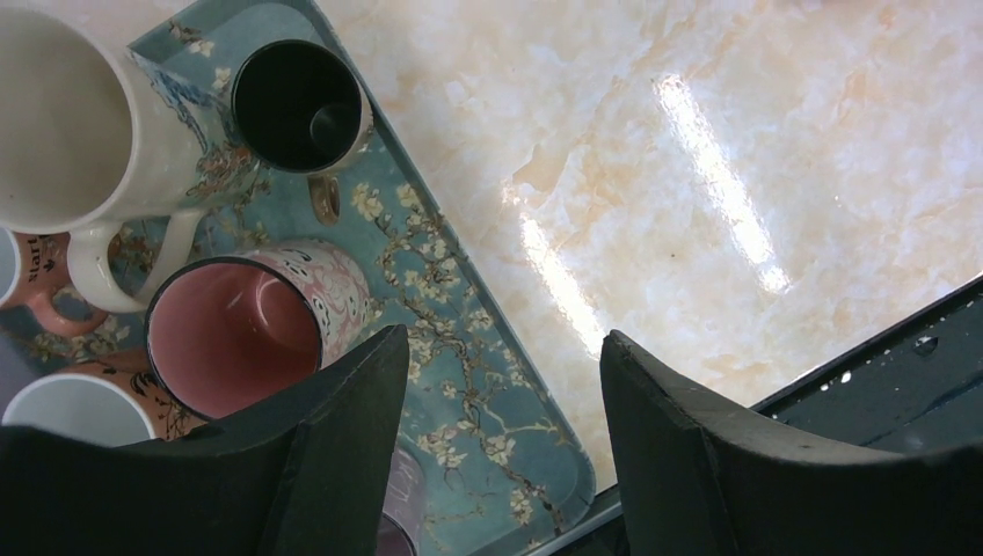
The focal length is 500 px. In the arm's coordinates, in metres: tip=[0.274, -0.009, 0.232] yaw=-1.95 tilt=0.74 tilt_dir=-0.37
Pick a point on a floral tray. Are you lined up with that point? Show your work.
Floral tray: pixel (486, 433)
Spot straight below the gripper: (499, 267)
Gap right in the image ≈ -0.009 m
Gap up in the image ≈ -0.128 m
Image right, in the arm's axes = (cos(yaw), sin(yaw)) = (cos(-1.95), sin(-1.95)) = (-0.370, -0.929)
Image up, in the arm's axes = (-sin(yaw), cos(yaw)) = (0.929, -0.370)
Move = gap right · image right + gap up · image up = -0.009 · (-0.370, -0.929) + (-0.128) · (0.929, -0.370) = (-0.116, 0.056) m
Goal = tip + move = (0.274, -0.009) + (-0.116, 0.056) = (0.158, 0.047) m
Length of the move = √((-0.116)² + 0.056²) = 0.129 m
Lined up (within 0.02 m)? 0.129 ≥ 0.02, so no
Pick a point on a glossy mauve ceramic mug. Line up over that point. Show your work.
Glossy mauve ceramic mug: pixel (257, 313)
Spot straight below the gripper: (499, 267)
Gap right in the image ≈ -0.169 m
Gap up in the image ≈ -0.032 m
Image right, in the arm's axes = (cos(yaw), sin(yaw)) = (cos(-1.95), sin(-1.95)) = (-0.370, -0.929)
Image up, in the arm's axes = (-sin(yaw), cos(yaw)) = (0.929, -0.370)
Move = gap right · image right + gap up · image up = -0.169 · (-0.370, -0.929) + (-0.032) · (0.929, -0.370) = (0.033, 0.169) m
Goal = tip + move = (0.274, -0.009) + (0.033, 0.169) = (0.307, 0.160) m
Length of the move = √(0.033² + 0.169²) = 0.172 m
Lined up before moving (within 0.02 m)? 0.172 ≥ 0.02, so no
